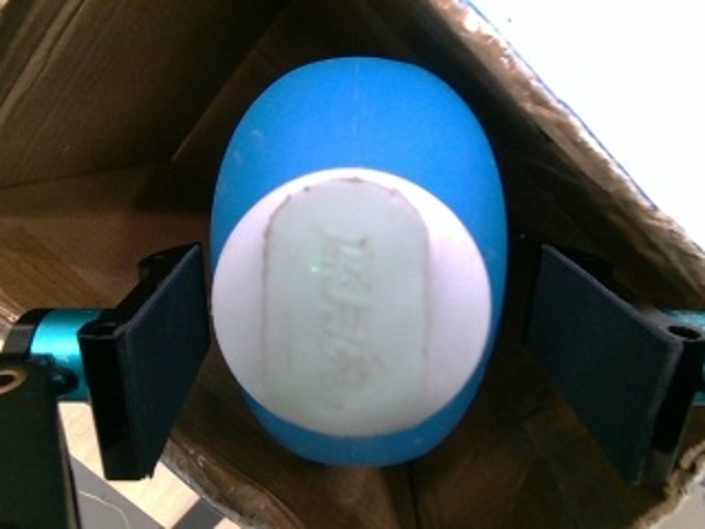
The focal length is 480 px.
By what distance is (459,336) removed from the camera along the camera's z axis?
2.78 inches

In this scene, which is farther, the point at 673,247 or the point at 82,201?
the point at 82,201

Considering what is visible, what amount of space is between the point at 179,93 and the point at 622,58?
19.9cm

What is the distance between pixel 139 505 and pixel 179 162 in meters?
0.22

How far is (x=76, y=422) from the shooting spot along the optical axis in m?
0.28

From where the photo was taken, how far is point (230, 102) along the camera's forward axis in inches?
9.12

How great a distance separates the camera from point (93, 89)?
11.9 centimetres

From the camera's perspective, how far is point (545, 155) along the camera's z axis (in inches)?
3.48

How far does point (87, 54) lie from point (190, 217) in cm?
9.7

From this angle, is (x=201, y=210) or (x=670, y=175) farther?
(x=670, y=175)

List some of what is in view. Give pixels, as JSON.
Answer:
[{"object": "white cap", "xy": [355, 309]}]

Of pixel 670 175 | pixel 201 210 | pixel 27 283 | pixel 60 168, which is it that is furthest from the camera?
pixel 670 175

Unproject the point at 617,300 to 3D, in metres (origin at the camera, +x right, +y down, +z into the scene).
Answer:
(0.042, 0.006, 0.078)

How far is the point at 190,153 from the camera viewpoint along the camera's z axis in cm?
23.7

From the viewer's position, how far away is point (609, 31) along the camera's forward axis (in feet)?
0.74

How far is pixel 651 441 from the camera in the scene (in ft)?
0.24

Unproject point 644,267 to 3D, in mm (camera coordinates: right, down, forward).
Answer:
(47, 1, 80)

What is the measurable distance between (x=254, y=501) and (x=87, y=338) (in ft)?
0.20
